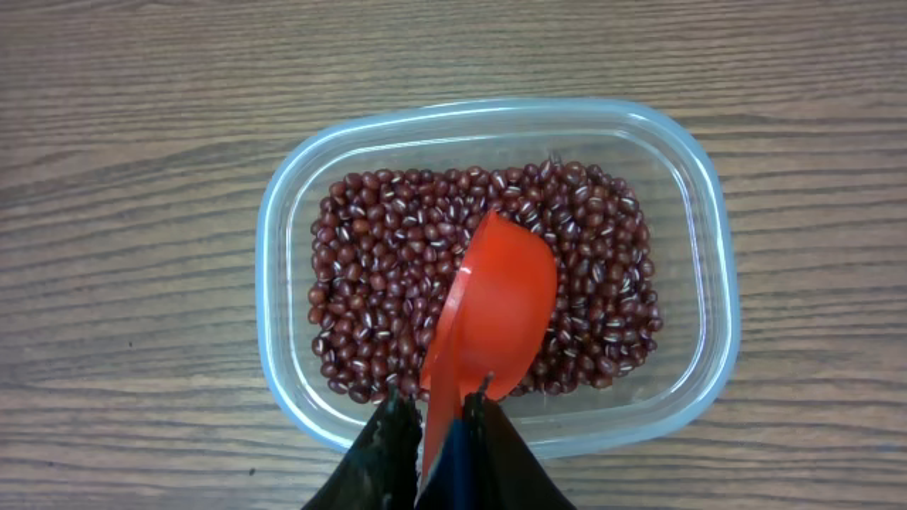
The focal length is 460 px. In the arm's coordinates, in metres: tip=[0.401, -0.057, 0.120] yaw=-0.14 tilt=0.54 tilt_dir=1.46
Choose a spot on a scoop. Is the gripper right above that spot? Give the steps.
Scoop: at (499, 305)
Going straight down, the gripper lands at: (448, 422)
Gap right in the picture ≈ 0.013 m
Gap up in the picture ≈ 0.024 m
Picture right, in the arm's axes = (cos(yaw), sin(yaw)) = (cos(-0.14), sin(-0.14)) = (0.990, -0.140)
Picture up, in the arm's axes = (-sin(yaw), cos(yaw)) = (0.140, 0.990)
Move = gap right · picture right + gap up · picture up = 0.013 · (0.990, -0.140) + 0.024 · (0.140, 0.990) = (0.016, 0.022) m
Target = tip + move = (0.401, -0.057) + (0.016, 0.022) = (0.417, -0.035) m
Distance to move = √(0.016² + 0.022²) = 0.027 m
Lined up (within 0.02 m)? 0.027 ≥ 0.02, so no
